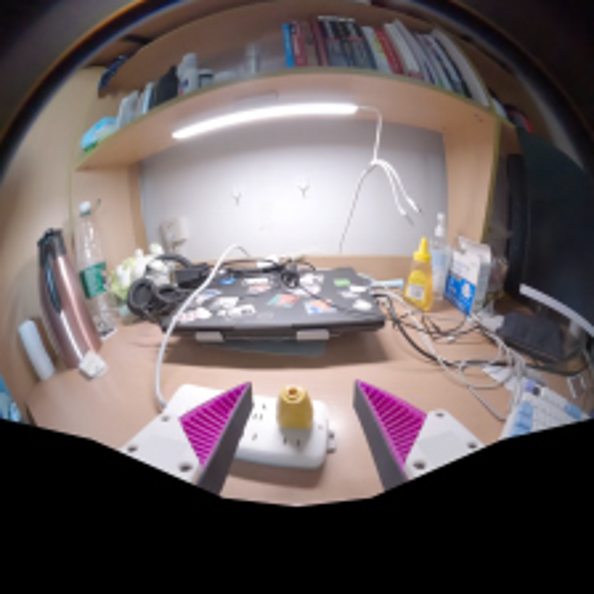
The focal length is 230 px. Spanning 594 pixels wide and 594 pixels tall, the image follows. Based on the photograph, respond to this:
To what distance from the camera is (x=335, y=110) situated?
1.029 feet

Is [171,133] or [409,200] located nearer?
[409,200]

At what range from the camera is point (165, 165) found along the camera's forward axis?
628mm

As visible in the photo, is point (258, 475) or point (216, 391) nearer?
point (258, 475)

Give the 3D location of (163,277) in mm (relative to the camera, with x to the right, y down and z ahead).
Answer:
(-348, -50, 529)

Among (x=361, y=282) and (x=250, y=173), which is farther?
(x=250, y=173)

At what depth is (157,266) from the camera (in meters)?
0.509

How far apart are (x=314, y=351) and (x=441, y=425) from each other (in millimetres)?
274

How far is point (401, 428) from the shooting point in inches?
3.58

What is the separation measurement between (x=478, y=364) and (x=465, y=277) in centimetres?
22.0

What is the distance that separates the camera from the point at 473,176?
0.345 m

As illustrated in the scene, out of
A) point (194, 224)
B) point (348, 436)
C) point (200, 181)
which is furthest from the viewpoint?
point (194, 224)

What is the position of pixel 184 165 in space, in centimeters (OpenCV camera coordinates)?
(-38.7, -44.7, 63.1)

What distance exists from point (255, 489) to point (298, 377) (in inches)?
6.60

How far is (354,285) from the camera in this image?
428mm

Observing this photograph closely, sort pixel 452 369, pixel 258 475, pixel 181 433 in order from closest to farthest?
pixel 181 433 < pixel 258 475 < pixel 452 369

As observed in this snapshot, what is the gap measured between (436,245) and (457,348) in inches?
9.70

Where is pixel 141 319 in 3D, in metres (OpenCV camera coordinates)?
(-0.379, 0.056, 0.470)

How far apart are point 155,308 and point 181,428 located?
1.423 feet

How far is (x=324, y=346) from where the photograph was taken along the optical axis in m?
0.362

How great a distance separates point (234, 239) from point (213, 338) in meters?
0.486

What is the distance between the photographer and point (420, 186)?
2.012ft

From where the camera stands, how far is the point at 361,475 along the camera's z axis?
161mm
